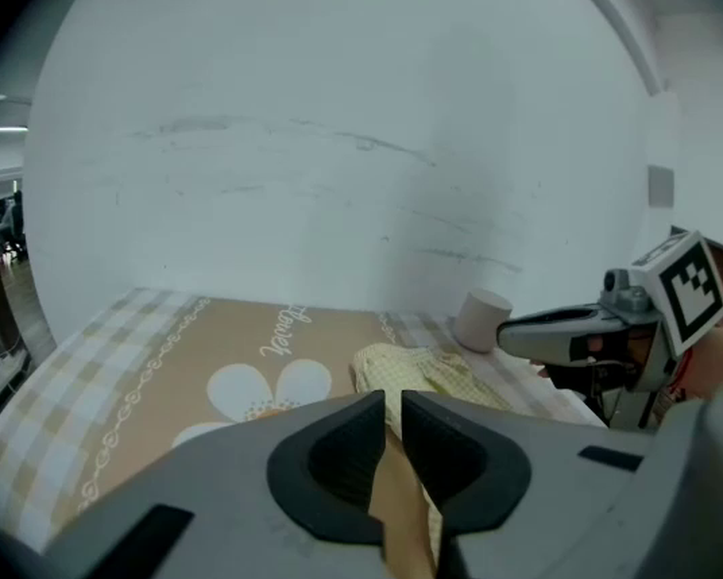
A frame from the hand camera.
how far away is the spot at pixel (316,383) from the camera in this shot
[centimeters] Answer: 20.9cm
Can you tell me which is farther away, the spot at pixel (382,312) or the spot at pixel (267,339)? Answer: The spot at pixel (382,312)
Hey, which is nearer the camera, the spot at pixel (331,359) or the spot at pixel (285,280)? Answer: The spot at pixel (331,359)
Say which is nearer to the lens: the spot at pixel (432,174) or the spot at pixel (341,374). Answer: The spot at pixel (341,374)
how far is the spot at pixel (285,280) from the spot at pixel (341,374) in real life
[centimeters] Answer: 18.8cm
